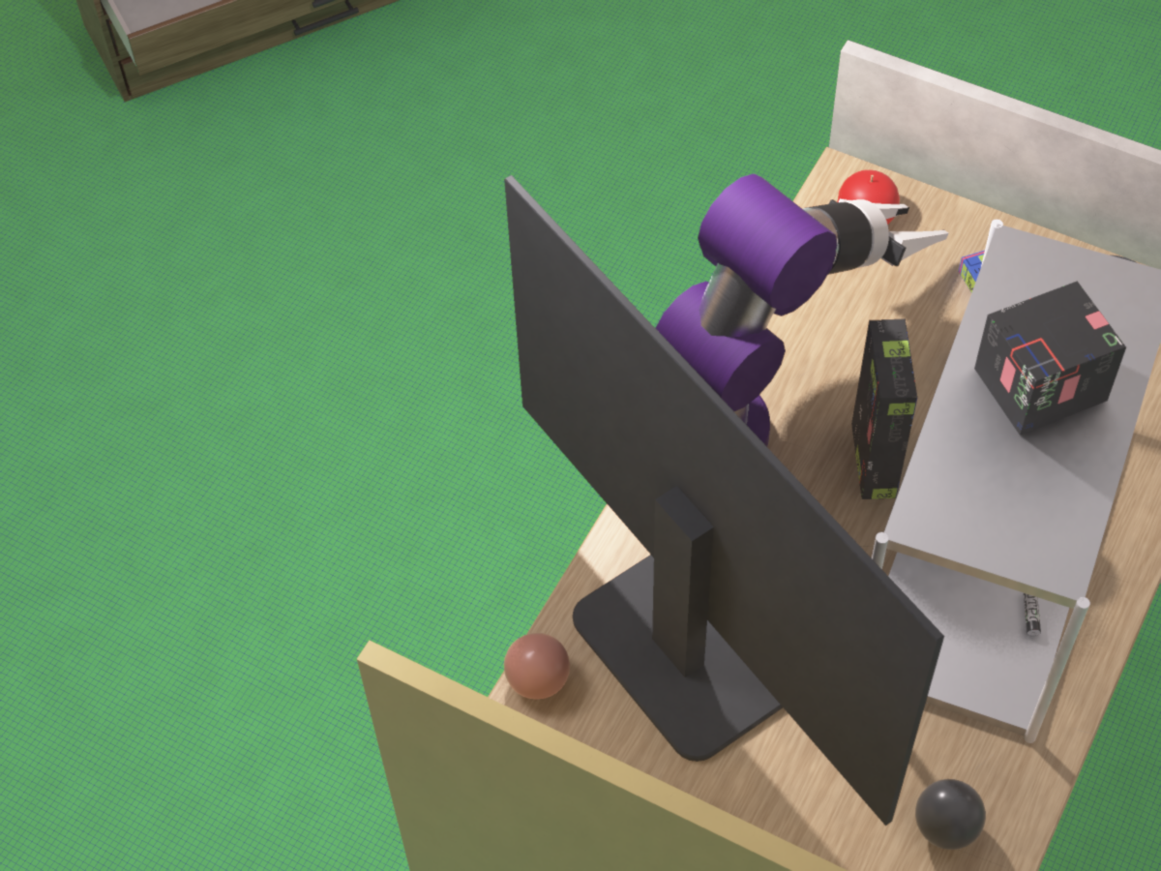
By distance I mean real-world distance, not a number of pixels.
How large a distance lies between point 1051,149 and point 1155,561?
0.515 m

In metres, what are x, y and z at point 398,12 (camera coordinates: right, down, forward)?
(-0.352, -0.816, 3.764)

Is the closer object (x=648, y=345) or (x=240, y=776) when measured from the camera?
(x=648, y=345)

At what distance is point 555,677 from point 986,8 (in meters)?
2.233

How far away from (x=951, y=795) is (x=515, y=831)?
1.372ft

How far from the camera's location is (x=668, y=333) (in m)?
2.000

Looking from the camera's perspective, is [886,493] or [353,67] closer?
[886,493]

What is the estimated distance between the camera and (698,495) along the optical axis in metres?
1.761

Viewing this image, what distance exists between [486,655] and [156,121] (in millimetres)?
1288

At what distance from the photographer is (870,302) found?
7.402 feet

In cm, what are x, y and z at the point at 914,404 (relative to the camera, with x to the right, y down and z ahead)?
(33.5, -3.2, 195.9)

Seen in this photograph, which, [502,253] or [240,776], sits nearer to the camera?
[240,776]

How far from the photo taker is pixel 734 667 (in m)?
1.987

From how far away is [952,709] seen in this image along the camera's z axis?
1961 millimetres

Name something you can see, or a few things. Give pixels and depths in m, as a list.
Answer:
- monitor [711, 540]: 1.783 m

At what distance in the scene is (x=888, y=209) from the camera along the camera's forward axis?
217.4 centimetres

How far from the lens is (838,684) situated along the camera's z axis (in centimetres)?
171.1

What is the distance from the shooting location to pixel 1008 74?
11.937 ft
